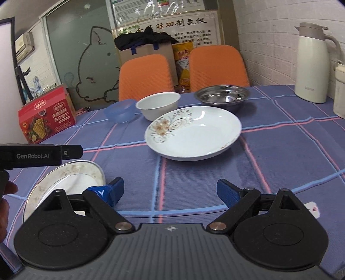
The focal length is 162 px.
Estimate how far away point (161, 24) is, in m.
1.114
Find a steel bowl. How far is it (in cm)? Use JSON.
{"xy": [223, 94], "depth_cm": 41.7}
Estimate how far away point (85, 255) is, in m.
0.035
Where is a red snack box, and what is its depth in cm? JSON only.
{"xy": [46, 117], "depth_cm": 45.3}
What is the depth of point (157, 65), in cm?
88.8
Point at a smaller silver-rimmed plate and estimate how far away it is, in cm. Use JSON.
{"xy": [64, 183], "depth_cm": 23.9}
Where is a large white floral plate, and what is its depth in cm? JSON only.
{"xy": [194, 133], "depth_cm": 32.5}
